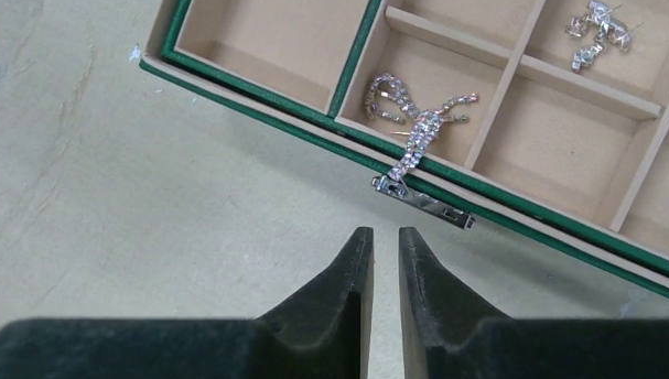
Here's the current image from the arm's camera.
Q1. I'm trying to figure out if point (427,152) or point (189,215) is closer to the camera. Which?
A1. point (427,152)

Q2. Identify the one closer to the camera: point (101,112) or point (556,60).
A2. point (556,60)

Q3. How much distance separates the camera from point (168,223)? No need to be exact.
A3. 248mm

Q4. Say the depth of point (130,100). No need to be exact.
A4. 250mm

